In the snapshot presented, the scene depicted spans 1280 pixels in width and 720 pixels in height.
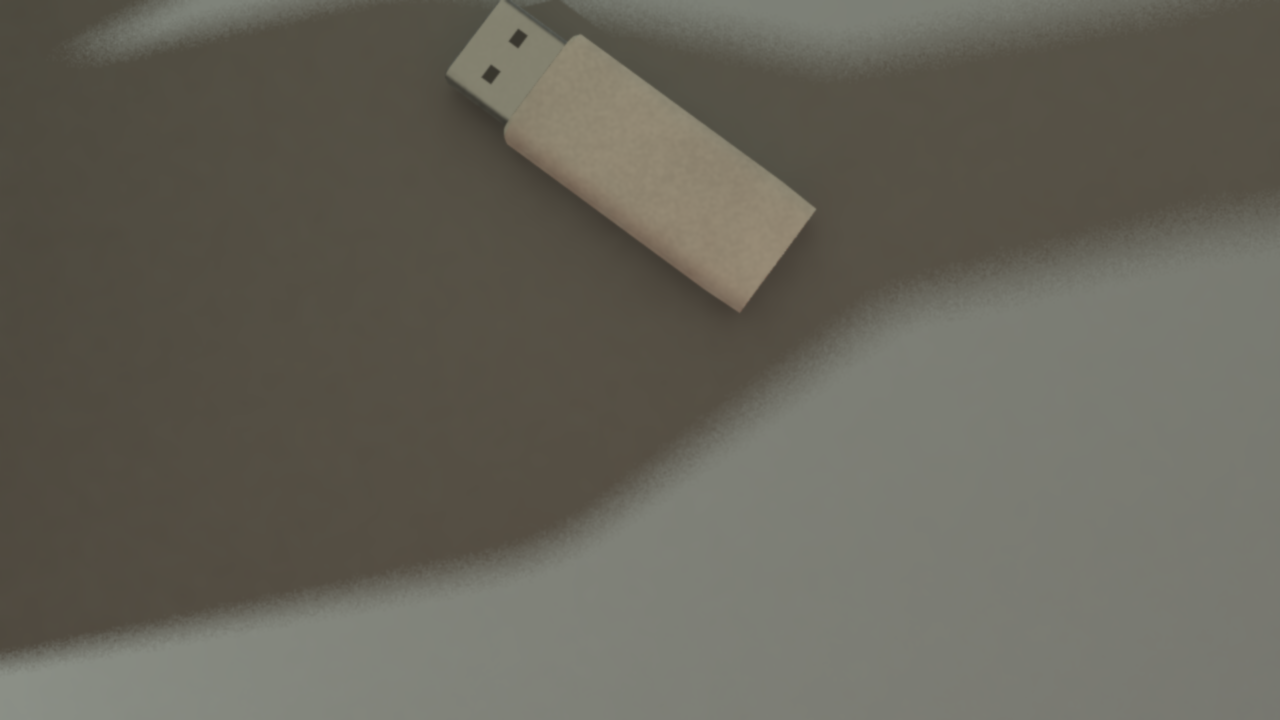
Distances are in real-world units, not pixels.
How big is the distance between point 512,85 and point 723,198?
0.109 feet

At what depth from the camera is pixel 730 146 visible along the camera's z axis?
0.756 feet

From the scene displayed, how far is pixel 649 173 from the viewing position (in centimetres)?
22.9

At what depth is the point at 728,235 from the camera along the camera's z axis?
0.750 feet

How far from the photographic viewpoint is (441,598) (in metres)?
0.235

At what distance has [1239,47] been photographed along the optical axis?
0.240 meters

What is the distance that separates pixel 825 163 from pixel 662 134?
0.084 ft

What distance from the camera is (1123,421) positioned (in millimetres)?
237

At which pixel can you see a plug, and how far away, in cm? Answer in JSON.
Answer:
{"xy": [630, 152], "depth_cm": 22.9}

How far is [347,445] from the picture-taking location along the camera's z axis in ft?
0.775

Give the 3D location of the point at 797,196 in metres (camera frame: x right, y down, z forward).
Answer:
(0.022, -0.023, 0.230)

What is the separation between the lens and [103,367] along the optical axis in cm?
23.7

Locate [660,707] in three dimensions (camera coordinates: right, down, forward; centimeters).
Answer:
(0.3, 4.9, 23.4)

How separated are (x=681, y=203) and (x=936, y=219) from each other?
3.8 centimetres
